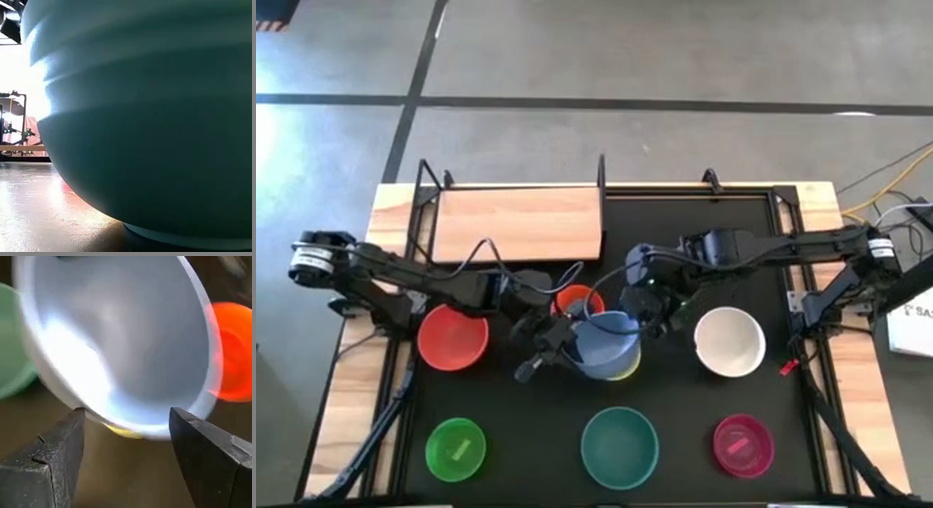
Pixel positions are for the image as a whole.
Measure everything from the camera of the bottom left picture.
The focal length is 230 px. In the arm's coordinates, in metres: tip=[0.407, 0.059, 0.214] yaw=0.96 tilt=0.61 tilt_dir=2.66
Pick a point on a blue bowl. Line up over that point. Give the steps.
Blue bowl: pixel (113, 340)
Where the gripper would land: (132, 431)
Offset right in the picture: about -0.014 m
Offset up in the picture: about 0.069 m
Picture right, in the arm's axes = (cos(yaw), sin(yaw)) = (cos(0.96), sin(0.96)) = (0.574, 0.819)
Picture up, in the arm's axes = (-sin(yaw), cos(yaw)) = (-0.819, 0.574)
Move = offset right * picture right + offset up * picture up = -0.014 * (0.574, 0.819) + 0.069 * (-0.819, 0.574) = (-0.065, 0.028) m
Goal = tip + move = (0.407, 0.059) + (-0.065, 0.028) = (0.342, 0.087) m
Distance to move = sqrt((-0.065)^2 + 0.028^2) = 0.071 m
Lined up already (within 0.02 m)? 0.071 >= 0.02, so no
